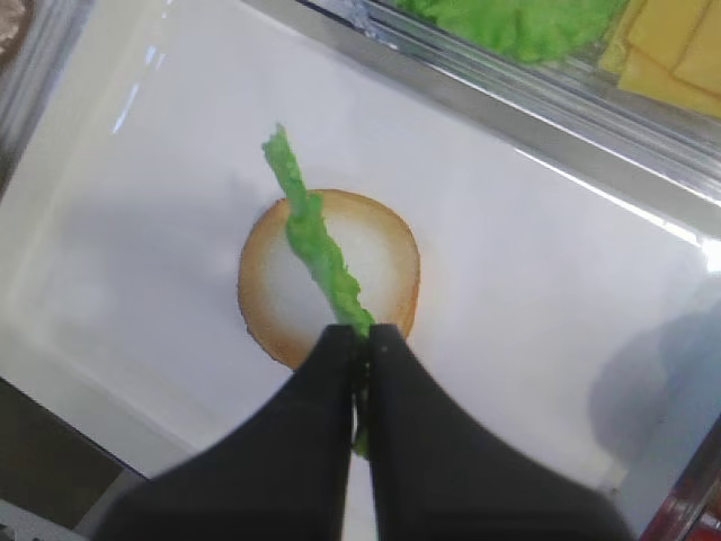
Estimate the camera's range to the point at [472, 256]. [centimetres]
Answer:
27.8 cm.
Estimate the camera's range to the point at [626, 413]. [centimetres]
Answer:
26.4 cm.
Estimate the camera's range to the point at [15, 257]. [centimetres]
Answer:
32.5 cm.
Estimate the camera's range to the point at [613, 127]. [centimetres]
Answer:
24.1 cm.
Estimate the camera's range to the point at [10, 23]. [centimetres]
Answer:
30.9 cm.
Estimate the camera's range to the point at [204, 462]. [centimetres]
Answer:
6.5 cm.
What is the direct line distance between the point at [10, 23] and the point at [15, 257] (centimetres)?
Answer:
13.2 cm.
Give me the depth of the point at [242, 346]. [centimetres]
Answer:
30.3 cm.
